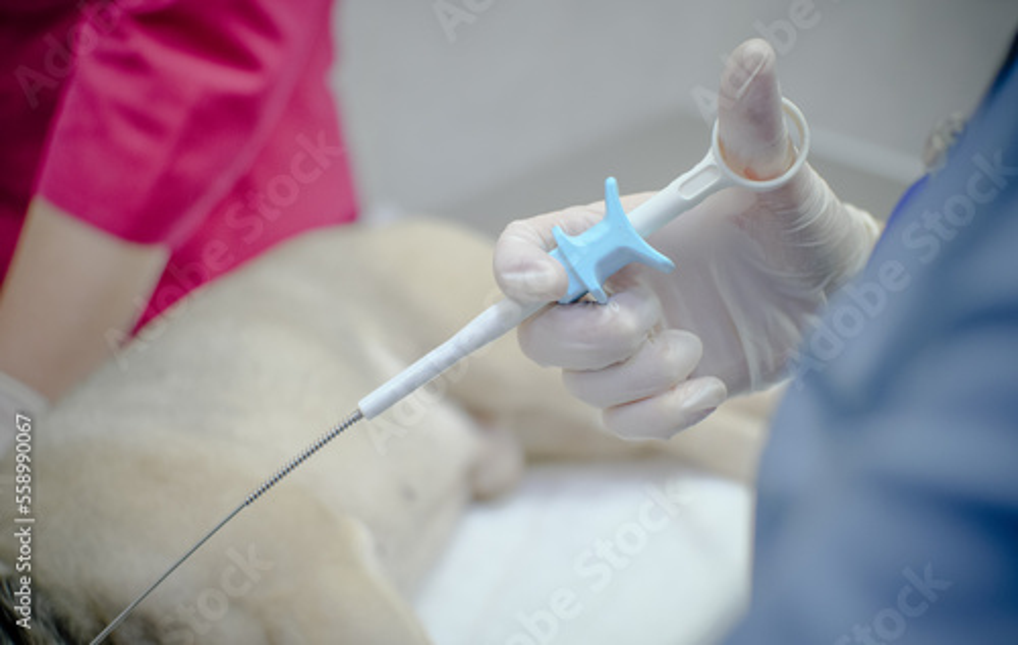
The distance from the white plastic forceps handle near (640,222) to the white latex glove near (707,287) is 6.9 centimetres.
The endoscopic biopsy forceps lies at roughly 42.1 centimetres from the camera.
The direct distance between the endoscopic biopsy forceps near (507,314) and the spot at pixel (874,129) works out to 21.3 centimetres.
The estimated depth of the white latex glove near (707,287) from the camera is 47.1 centimetres.
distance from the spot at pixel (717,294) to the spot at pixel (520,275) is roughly 10.4 centimetres
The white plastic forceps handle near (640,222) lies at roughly 41.5 centimetres from the camera.
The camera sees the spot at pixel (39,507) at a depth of 60.4 centimetres.
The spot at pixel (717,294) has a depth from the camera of 47.4 centimetres.
